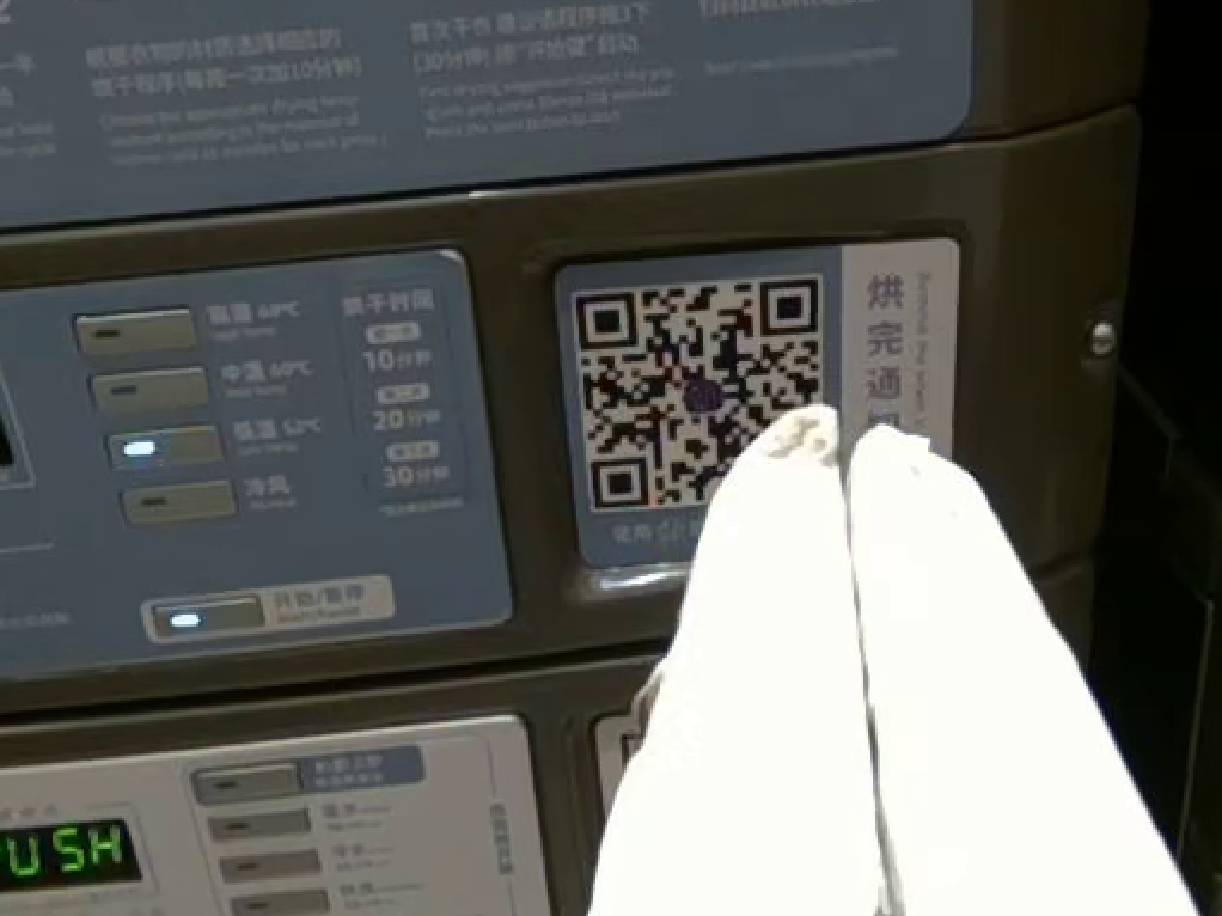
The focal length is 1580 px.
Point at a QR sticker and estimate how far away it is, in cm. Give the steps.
Pixel: (704, 350)
Opposite edges: (581, 400), (822, 385)
Size in the image = √((822 − 581)² + (400 − 385)²) = 241 px
Physical size ≈ 6.2 cm
Distance = focal length × physical size ÷ size in the image = 1580 × 6.2 ÷ 241 = 40.6 cm
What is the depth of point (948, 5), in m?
0.36
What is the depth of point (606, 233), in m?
0.37
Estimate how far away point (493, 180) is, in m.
0.36
